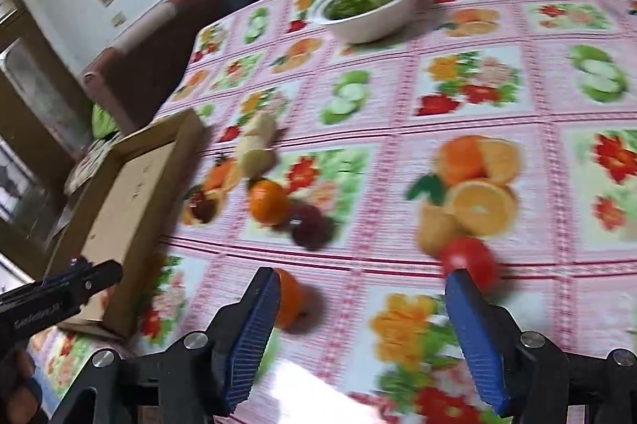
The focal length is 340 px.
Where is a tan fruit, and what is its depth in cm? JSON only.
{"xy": [438, 229], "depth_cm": 18.1}
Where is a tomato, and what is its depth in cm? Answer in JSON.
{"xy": [465, 253], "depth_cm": 15.4}
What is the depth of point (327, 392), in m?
0.158
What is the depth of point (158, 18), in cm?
129.4
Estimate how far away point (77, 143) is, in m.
2.426
